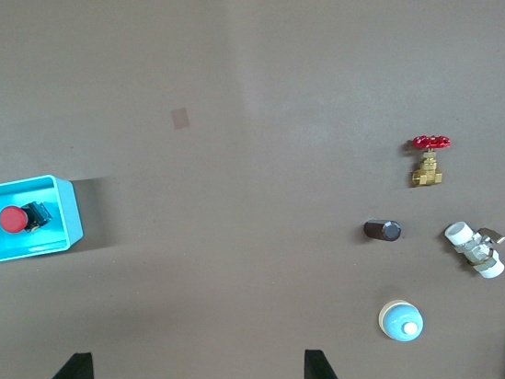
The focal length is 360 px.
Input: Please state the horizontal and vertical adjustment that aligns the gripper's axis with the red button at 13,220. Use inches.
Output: Shift 11.1 in left and 1.6 in up.
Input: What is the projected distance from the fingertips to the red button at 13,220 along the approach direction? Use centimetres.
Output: That'd be 33.1 cm.
